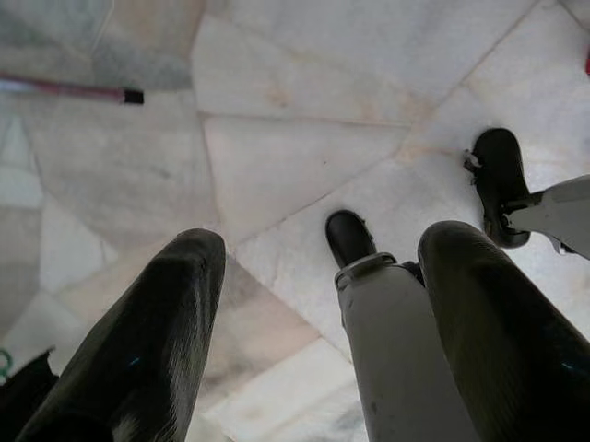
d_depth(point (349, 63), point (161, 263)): 51.7 cm
